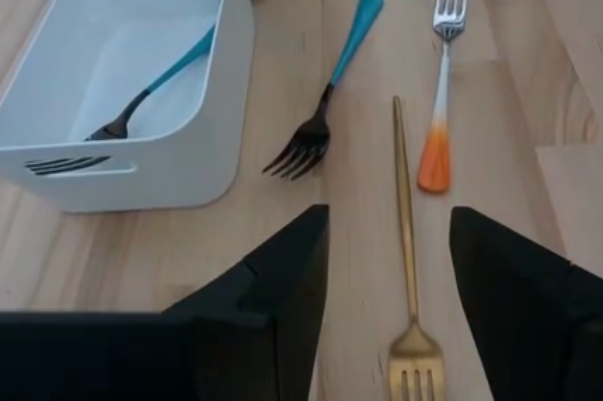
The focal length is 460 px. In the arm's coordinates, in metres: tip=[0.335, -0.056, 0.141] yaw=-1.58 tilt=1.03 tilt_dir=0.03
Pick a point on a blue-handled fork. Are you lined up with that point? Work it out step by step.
Blue-handled fork: at (305, 150)
Where the gripper would land if it went straight down: (395, 376)
Gap right in the picture ≈ -0.053 m
Gap up in the picture ≈ 0.136 m
Picture right, in the arm's axes = (cos(yaw), sin(yaw)) = (cos(-1.58), sin(-1.58)) = (-0.009, -1.000)
Picture up, in the arm's axes = (-sin(yaw), cos(yaw)) = (1.000, -0.009)
Move = gap right × picture right + gap up × picture up = -0.053 × (-0.009, -1.000) + 0.136 × (1.000, -0.009) = (0.136, 0.052) m
New position = tip + move = (0.335, -0.056) + (0.136, 0.052) = (0.471, -0.004) m
Length of the move = √(0.136² + 0.052²) = 0.146 m
Lined up (within 0.02 m)? 0.146 ≥ 0.02, so no
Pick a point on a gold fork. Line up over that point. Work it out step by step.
Gold fork: at (417, 356)
Where the gripper would land if it went straight down: (395, 376)
Gap right in the picture ≈ 0.012 m
Gap up in the picture ≈ 0.009 m
Picture right, in the arm's axes = (cos(yaw), sin(yaw)) = (cos(-1.58), sin(-1.58)) = (-0.009, -1.000)
Picture up, in the arm's axes = (-sin(yaw), cos(yaw)) = (1.000, -0.009)
Move = gap right × picture right + gap up × picture up = 0.012 × (-0.009, -1.000) + 0.009 × (1.000, -0.009) = (0.009, -0.012) m
New position = tip + move = (0.335, -0.056) + (0.009, -0.012) = (0.344, -0.068) m
Length of the move = √(0.009² + (-0.012)²) = 0.015 m
Lined up already (within 0.02 m)? 0.015 < 0.02, so yes
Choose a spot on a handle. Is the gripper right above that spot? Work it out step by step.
Handle: at (370, 6)
Where the gripper would land if it went straight down: (395, 376)
Gap right in the picture ≈ -0.007 m
Gap up in the picture ≈ 0.277 m
Picture right, in the arm's axes = (cos(yaw), sin(yaw)) = (cos(-1.58), sin(-1.58)) = (-0.009, -1.000)
Picture up, in the arm's axes = (-sin(yaw), cos(yaw)) = (1.000, -0.009)
Move = gap right × picture right + gap up × picture up = -0.007 × (-0.009, -1.000) + 0.277 × (1.000, -0.009) = (0.277, 0.005) m
New position = tip + move = (0.335, -0.056) + (0.277, 0.005) = (0.612, -0.051) m
Length of the move = √(0.277² + 0.005²) = 0.277 m
Lined up (within 0.02 m)? 0.277 ≥ 0.02, so no
